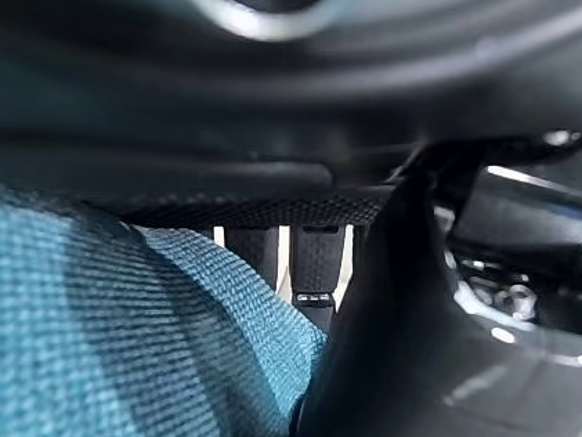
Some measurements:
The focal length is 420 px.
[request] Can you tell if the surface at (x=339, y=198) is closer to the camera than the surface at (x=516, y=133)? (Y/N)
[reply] N
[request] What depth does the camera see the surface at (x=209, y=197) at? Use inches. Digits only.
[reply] 2.9
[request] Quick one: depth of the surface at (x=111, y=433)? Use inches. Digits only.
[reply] 2.6
